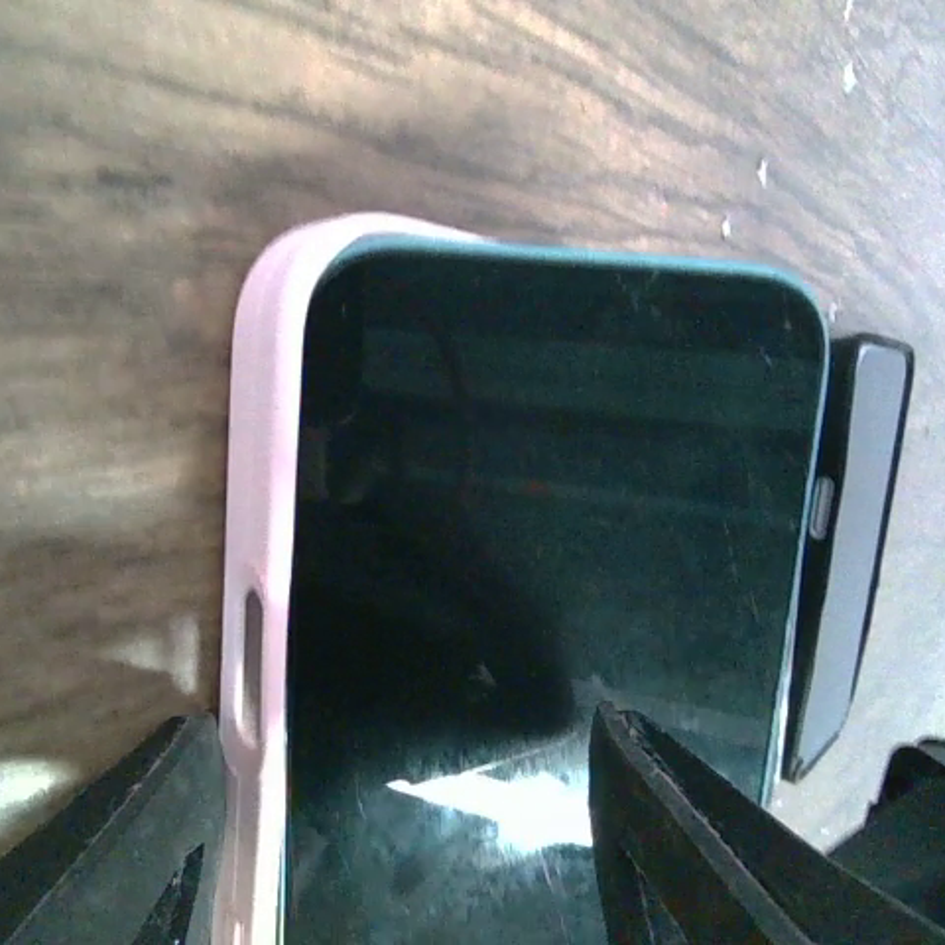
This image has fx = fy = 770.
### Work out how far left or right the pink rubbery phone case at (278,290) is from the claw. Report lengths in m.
Left: 0.014 metres

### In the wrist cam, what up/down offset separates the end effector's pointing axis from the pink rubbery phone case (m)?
Up: 0.054 metres

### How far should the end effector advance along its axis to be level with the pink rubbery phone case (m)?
0.016 metres

